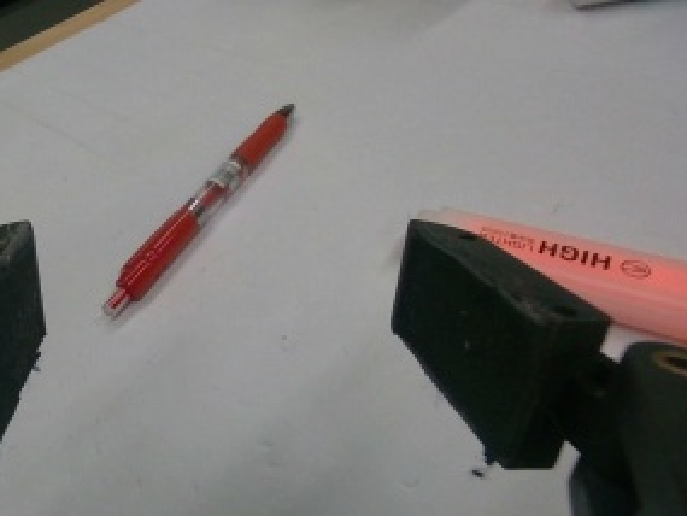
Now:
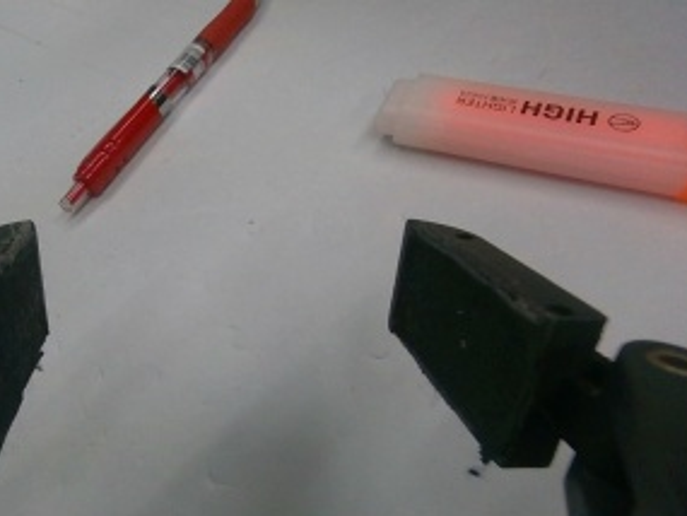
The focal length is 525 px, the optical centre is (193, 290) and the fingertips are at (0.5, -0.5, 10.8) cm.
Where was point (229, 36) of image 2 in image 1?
[262, 153]
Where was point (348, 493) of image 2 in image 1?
out of view
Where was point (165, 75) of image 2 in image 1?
[203, 188]
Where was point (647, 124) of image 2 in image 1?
[657, 272]
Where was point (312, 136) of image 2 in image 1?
[341, 255]
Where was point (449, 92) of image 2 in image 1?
[471, 226]
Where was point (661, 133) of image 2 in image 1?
[671, 282]
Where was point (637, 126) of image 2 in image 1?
[648, 274]
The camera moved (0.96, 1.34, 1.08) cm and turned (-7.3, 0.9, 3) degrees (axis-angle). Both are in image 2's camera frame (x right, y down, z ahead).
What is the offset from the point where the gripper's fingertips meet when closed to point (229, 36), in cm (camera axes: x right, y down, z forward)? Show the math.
Same point in image 1: (262, 153)
Lens distortion: small
Corrected for the turn = (262, 153) rotated by (7.3, -0.9, -3) degrees = (247, 76)
Shift in y = 76 - 36 = 40 px
Pixels from centre = 76 - 290 = -214 px
Depth = (focal length * move down - pixels from centre * move ahead) / shift = (525 * 1.34 - (-214) * 1.08) / 40 = (703.5 - (-231.12)) / 40 = 934.62 / 40 = 23.4 cm
Right of the camera = (x - centre x) * depth / focal length = (229 - 193) * 23.4 / 525 = 1.6 cm
Down from the camera = (y - centre y) * depth / focal length = (36 - 290) * 23.4 / 525 = -11.3 cm
From the fingertips = (right, down, depth) - fingertips = (1.6, -11.3, 23.4) - (0.5, -0.5, 10.8) = (1.1, -10.8, 12.6) cm
Is that point where the fingertips would close? no
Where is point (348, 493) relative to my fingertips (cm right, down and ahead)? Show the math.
Same point in image 1: out of view, so can't triangulate
Depth by eye ≈ 11.7 cm
Right of the camera = (x - centre x) * depth / focal length = (348 - 193) * 11.7 / 525 = 3.5 cm
Down from the camera = (y - centre y) * depth / focal length = (493 - 290) * 11.7 / 525 = 4.5 cm
From the fingertips = (right, down, depth) - fingertips = (3.5, 4.5, 11.7) - (0.5, -0.5, 10.8) = (3.0, 5.0, 0.9) cm
Is that point where the fingertips would close? no
